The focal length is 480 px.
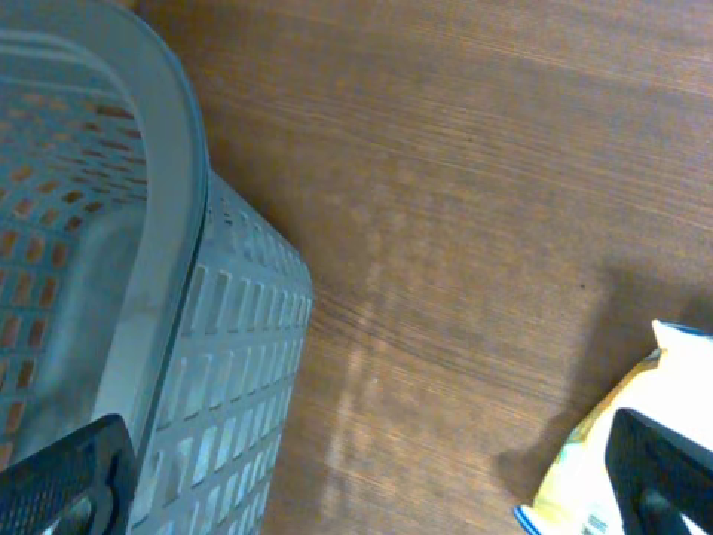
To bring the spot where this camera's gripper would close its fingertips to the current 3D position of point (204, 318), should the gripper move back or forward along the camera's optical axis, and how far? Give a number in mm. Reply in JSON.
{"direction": "forward", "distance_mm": 107}

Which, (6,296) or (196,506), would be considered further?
(6,296)

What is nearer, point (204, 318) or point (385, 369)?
point (204, 318)

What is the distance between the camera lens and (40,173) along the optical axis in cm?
36.0

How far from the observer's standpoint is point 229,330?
232 mm

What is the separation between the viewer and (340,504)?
1.291 feet

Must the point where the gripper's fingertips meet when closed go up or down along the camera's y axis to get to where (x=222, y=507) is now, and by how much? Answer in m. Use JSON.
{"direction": "down", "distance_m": 0.108}

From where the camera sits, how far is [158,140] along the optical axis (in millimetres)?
159

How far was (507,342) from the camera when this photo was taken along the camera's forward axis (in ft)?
1.248

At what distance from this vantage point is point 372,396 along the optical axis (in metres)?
0.399

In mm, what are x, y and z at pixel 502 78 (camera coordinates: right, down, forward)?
(126, -163, 410)

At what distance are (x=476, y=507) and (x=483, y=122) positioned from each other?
31.3 centimetres

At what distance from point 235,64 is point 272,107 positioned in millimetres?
63

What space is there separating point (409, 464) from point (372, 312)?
0.126 m

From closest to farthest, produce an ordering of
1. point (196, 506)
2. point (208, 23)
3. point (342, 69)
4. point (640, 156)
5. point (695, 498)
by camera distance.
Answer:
point (695, 498)
point (196, 506)
point (640, 156)
point (342, 69)
point (208, 23)

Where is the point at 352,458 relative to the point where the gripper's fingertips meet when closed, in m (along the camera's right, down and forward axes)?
(-0.005, 0.123, 0.301)

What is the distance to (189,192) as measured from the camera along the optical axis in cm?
15.5

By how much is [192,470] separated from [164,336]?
0.104 metres

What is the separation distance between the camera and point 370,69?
440 mm

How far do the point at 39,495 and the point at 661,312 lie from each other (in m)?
0.400

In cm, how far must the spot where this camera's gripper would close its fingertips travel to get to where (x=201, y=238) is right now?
9.5

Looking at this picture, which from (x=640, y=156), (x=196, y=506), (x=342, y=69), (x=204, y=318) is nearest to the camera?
(x=204, y=318)

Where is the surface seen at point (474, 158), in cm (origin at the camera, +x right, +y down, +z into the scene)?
(10.0, -9.3, 40.7)

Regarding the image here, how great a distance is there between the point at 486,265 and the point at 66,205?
359mm

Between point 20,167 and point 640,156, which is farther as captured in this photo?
point 640,156

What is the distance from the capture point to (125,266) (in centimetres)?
44.3

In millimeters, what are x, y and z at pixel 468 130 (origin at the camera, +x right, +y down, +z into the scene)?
(97, -118, 411)
